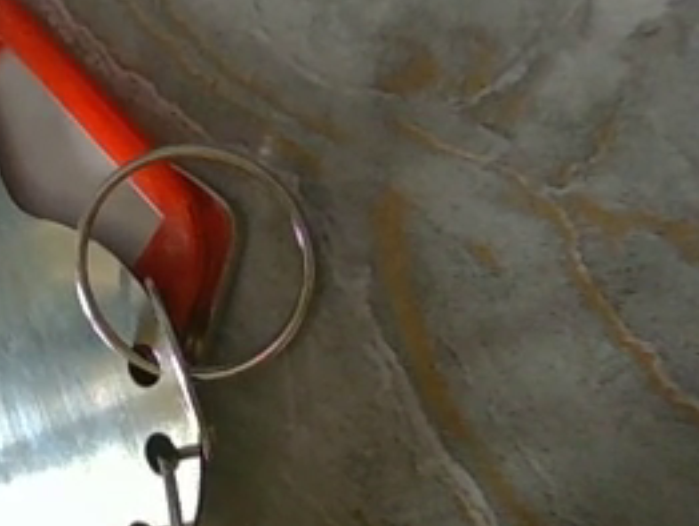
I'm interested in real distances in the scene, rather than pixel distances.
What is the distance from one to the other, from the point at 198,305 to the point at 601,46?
43 millimetres

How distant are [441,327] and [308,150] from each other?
20 millimetres

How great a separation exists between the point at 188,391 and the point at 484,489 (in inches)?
1.12

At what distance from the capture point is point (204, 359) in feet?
0.341

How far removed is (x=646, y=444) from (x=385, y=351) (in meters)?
0.022

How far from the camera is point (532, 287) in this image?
0.089m

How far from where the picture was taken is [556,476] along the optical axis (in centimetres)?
9.0

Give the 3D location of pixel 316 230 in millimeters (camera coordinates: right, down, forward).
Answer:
(-3, -3, 97)

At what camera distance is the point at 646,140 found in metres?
0.084

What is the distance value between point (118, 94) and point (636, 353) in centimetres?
5.5

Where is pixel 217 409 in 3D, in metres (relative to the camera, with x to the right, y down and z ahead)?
(-0.013, 0.015, 0.104)

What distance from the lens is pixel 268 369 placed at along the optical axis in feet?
0.332

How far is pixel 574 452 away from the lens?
8.9 cm

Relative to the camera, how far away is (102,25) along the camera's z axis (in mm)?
106

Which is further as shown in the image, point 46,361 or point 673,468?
point 46,361

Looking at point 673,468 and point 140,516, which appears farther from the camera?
point 140,516

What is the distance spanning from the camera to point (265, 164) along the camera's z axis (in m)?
0.099

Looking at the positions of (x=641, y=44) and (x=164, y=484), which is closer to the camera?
(x=641, y=44)

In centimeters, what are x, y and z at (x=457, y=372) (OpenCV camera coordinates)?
(0.9, 0.9, 9.3)

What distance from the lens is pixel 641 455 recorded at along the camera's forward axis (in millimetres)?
87

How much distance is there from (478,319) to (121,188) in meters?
0.037
